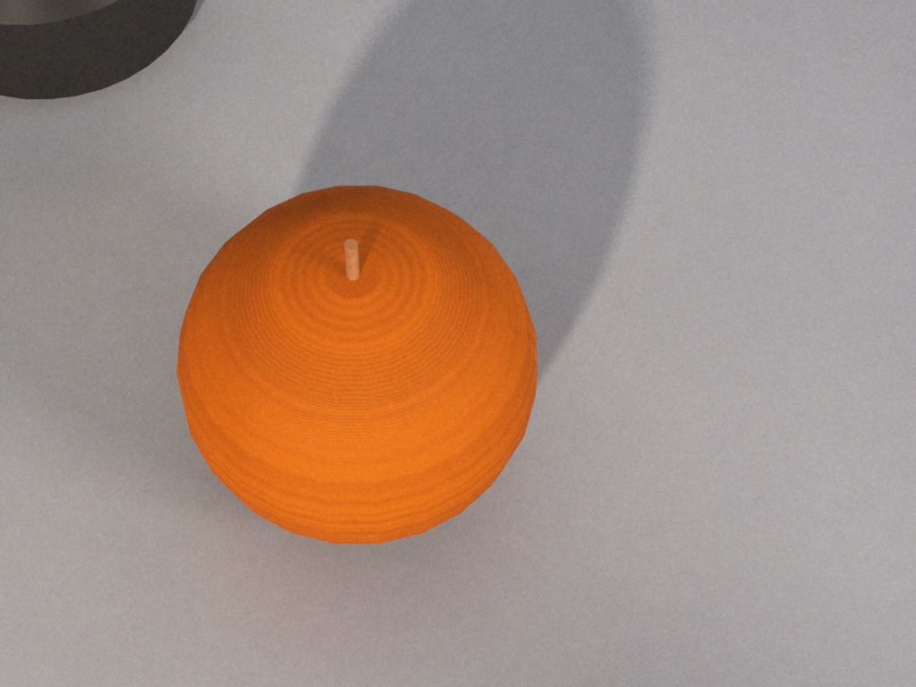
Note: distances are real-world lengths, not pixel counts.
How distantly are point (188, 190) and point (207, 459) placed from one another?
9.3 centimetres

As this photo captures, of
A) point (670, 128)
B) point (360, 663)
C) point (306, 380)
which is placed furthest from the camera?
point (670, 128)

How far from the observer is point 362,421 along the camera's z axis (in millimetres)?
371

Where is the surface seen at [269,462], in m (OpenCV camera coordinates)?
(-0.035, 0.022, 0.378)

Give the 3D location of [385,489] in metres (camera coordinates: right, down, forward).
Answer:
(-0.013, 0.027, 0.379)

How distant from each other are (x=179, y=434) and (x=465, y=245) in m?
0.09

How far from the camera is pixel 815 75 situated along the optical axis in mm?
486

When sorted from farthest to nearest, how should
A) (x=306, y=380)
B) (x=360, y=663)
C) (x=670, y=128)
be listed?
(x=670, y=128) → (x=360, y=663) → (x=306, y=380)

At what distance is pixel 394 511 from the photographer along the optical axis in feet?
1.26

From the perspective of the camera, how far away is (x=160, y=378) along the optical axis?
0.44 meters

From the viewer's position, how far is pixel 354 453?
0.37 metres

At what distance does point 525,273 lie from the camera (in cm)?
45.6

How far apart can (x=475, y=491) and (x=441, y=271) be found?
1.76 inches

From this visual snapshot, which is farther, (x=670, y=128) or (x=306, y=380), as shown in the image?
(x=670, y=128)

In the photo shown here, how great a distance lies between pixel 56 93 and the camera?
473 mm

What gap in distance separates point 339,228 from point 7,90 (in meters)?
0.13

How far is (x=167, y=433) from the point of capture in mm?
434

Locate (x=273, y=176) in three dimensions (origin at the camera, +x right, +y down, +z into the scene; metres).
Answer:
(-0.043, -0.039, 0.469)

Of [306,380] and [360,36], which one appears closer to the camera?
[306,380]

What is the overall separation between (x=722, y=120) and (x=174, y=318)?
0.450 feet

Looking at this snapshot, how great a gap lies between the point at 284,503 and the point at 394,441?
0.03m

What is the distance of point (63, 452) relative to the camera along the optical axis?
1.415ft

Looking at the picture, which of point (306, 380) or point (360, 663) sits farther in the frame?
point (360, 663)
